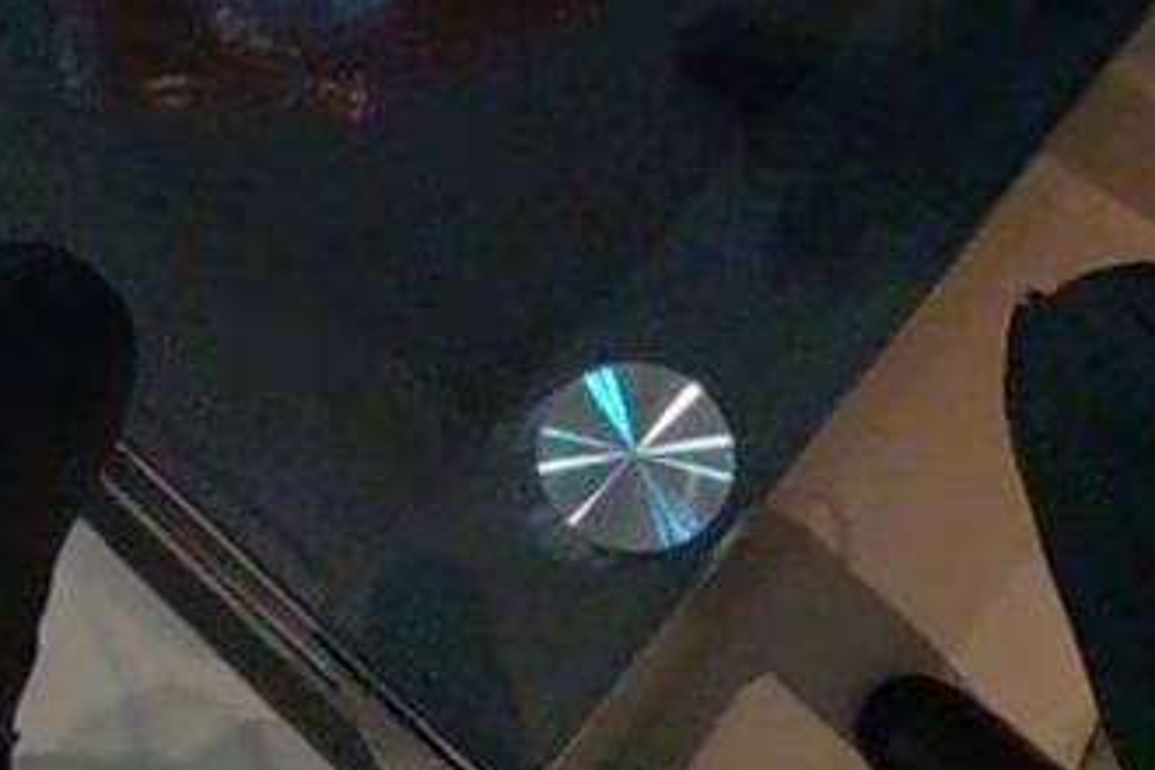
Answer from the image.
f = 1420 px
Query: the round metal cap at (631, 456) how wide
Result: Best guess: 3.0 centimetres.
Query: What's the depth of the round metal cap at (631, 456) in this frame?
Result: Its depth is about 20.4 centimetres.
